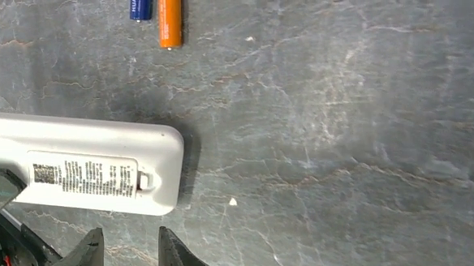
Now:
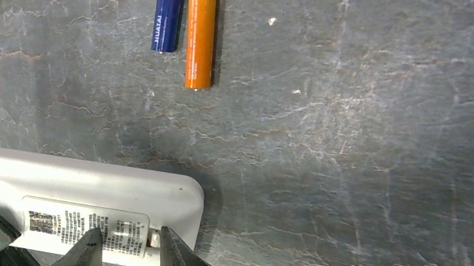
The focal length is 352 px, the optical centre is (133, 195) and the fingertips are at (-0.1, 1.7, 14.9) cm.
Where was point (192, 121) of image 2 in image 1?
[169, 78]
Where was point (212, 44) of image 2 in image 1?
[179, 7]
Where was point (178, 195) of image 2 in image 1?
[160, 140]
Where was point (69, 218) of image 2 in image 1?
[68, 168]
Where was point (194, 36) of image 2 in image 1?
[164, 2]
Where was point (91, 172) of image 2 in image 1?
[85, 126]
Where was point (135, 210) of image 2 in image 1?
[125, 155]
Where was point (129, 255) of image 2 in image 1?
[122, 197]
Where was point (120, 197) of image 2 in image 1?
[111, 145]
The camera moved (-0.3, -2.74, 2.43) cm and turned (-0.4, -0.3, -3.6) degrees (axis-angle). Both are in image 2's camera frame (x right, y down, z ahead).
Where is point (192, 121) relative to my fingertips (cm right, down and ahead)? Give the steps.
Same point in image 1: (169, 78)
Lens distortion: small
Without the rotation = (169, 78) rotated by (0.4, 0.3, 3.6) degrees = (178, 78)
Shift in y = 78 - 121 = -43 px
Pixels from centre = 78 - 195 = -117 px
Depth = (focal length · move down - pixels from centre · move ahead) / shift = (352 · (-2.74) - (-117) · 2.43) / (-43) = (-964.48 - (-284.31)) / (-43) = -680.17 / (-43) = 15.8 cm
Right of the camera = (x - centre x) · depth / focal length = (192 - 133) · 15.8 / 352 = 2.6 cm
Down from the camera = (y - centre y) · depth / focal length = (121 - 195) · 15.8 / 352 = -3.3 cm
Offset = (right, down, depth) - fingertips = (2.6, -3.3, 15.8) - (-0.1, 1.7, 14.9) = (2.7, -5.0, 0.9) cm
Would the fingertips close on that exact spot? no
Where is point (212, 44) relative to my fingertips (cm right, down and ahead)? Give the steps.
Same point in image 1: (179, 7)
Lens distortion: small
Without the rotation = (179, 7) rotated by (0.4, 0.3, 3.6) degrees = (193, 7)
Shift in y = 7 - 44 = -37 px
Pixels from centre = 7 - 195 = -188 px
Depth = (focal length · move down - pixels from centre · move ahead) / shift = (352 · (-2.74) - (-188) · 2.43) / (-37) = (-964.48 - (-456.84)) / (-37) = -507.64 / (-37) = 13.7 cm
Right of the camera = (x - centre x) · depth / focal length = (212 - 133) · 13.7 / 352 = 3.1 cm
Down from the camera = (y - centre y) · depth / focal length = (44 - 195) · 13.7 / 352 = -5.9 cm
Offset = (right, down, depth) - fingertips = (3.1, -5.9, 13.7) - (-0.1, 1.7, 14.9) = (3.2, -7.6, -1.2) cm
Would the fingertips close on that exact spot? no
